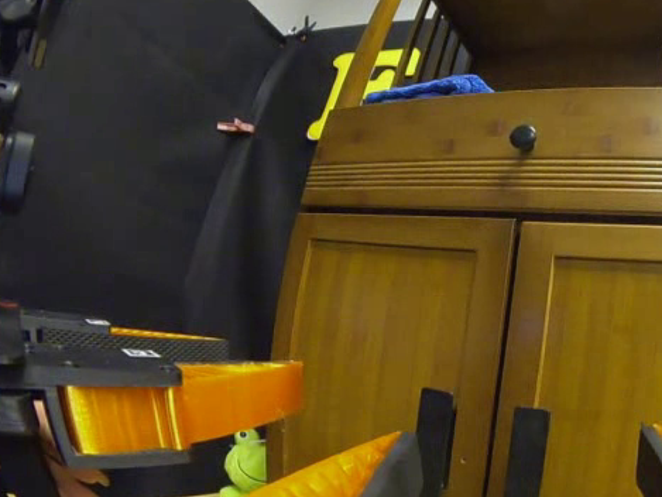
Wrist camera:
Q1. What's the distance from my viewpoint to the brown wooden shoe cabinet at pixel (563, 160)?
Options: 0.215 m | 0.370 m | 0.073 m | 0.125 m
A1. 0.370 m

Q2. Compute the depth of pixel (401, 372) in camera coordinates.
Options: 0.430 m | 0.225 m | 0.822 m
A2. 0.430 m

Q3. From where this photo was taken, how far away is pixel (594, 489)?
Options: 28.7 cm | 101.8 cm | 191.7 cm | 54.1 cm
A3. 28.7 cm

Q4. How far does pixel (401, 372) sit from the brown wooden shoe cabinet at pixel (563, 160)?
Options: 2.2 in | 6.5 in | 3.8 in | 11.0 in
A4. 11.0 in

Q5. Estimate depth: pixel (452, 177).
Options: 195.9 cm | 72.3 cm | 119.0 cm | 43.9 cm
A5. 43.9 cm

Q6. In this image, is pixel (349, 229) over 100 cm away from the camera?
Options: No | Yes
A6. No

